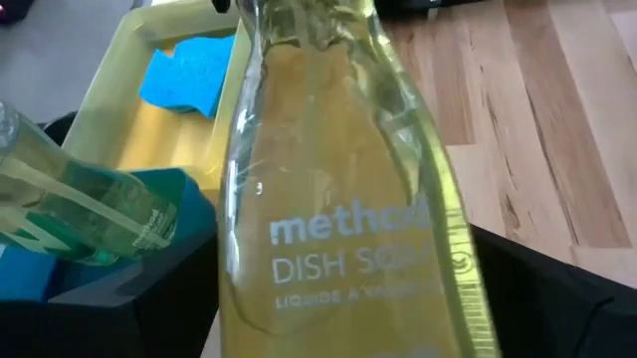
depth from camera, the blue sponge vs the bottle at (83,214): farther
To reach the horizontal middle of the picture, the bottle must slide right.
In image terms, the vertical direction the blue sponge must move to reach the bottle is down.
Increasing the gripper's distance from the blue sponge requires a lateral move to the right.
